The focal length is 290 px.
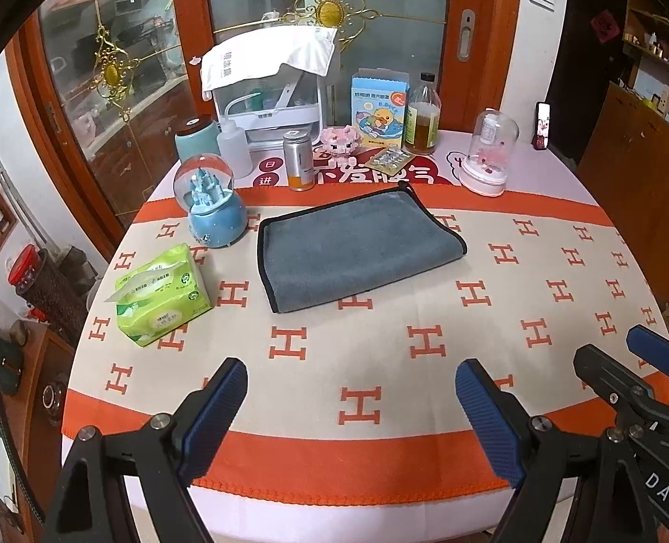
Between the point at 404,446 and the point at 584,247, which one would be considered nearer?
the point at 404,446

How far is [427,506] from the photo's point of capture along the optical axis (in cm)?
22.2

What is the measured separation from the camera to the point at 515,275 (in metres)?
0.40

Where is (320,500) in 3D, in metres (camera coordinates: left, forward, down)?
(0.018, 0.235, 0.239)

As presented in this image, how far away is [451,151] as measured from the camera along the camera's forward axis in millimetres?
646

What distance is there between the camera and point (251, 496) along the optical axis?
23.7 cm

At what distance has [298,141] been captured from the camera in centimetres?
47.2

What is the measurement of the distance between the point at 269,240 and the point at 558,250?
0.53 metres

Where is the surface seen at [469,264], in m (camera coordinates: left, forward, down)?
(-0.210, 0.420, -0.012)

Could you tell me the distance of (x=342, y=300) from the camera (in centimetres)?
39.0

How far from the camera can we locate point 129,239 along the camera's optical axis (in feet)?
1.65

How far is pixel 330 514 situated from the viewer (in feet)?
0.74

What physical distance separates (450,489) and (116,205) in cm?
146.8

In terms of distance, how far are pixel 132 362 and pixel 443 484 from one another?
437 mm

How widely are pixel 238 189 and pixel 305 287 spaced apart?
0.32 meters

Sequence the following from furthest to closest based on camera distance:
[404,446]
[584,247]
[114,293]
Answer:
1. [584,247]
2. [114,293]
3. [404,446]

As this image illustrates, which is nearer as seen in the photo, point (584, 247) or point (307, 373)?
point (307, 373)

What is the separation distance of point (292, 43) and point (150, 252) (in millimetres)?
496

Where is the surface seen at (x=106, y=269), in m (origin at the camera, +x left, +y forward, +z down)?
(1.204, 1.190, -0.027)

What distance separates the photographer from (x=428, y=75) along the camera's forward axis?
1.594 feet

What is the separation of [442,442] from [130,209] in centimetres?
144.6

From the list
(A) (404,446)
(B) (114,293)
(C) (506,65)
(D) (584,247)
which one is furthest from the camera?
(C) (506,65)

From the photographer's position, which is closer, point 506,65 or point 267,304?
point 267,304
